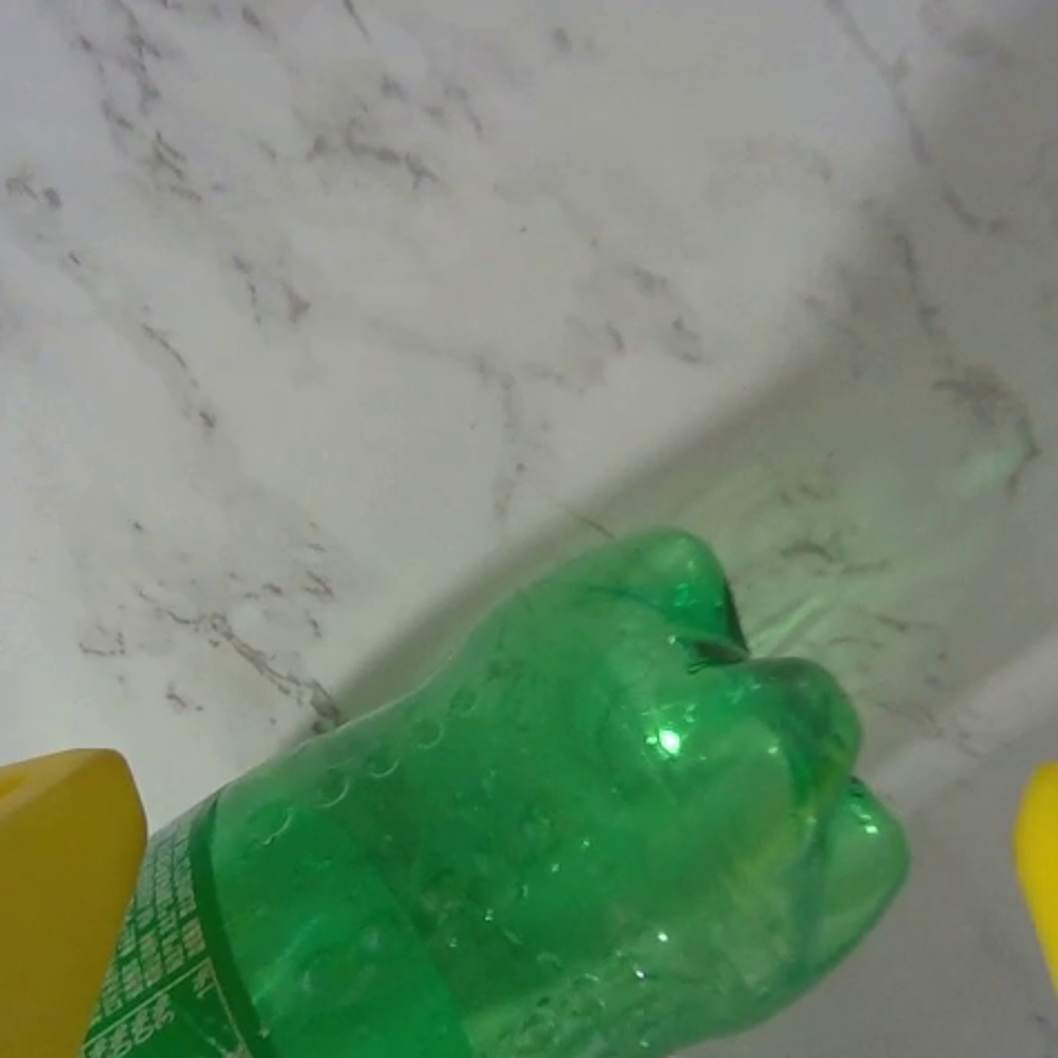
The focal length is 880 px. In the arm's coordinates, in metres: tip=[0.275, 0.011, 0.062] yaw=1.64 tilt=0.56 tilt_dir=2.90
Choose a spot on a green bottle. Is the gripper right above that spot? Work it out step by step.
Green bottle: pixel (604, 845)
Going straight down, the gripper lands at: (578, 802)
Error right in the image ≈ 0.003 m
Error up in the image ≈ -0.004 m
Image right, in the arm's axes = (cos(yaw), sin(yaw)) = (cos(1.64), sin(1.64)) = (-0.069, 0.998)
Image up, in the arm's axes = (-sin(yaw), cos(yaw)) = (-0.998, -0.069)
Move = error right * image right + error up * image up = 0.003 * (-0.069, 0.998) + (-0.004) * (-0.998, -0.069) = (0.004, 0.003) m
New position = tip + move = (0.275, 0.011) + (0.004, 0.003) = (0.279, 0.014) m
Length of the move = sqrt(0.004^2 + 0.003^2) = 0.005 m
Lined up (within 0.02 m)? 0.005 < 0.02, so yes
